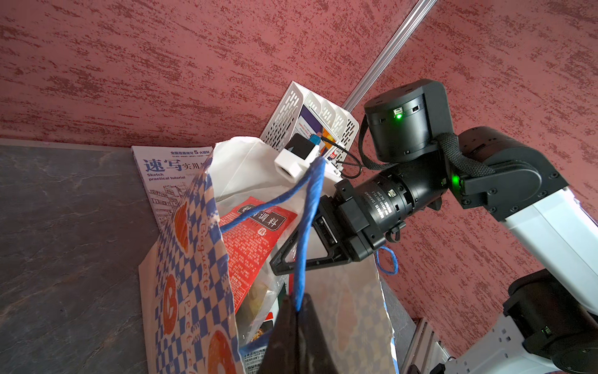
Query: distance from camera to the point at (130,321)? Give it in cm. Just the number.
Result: 30.1
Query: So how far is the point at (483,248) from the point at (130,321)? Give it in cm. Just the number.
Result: 85.5
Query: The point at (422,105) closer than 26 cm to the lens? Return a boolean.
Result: True
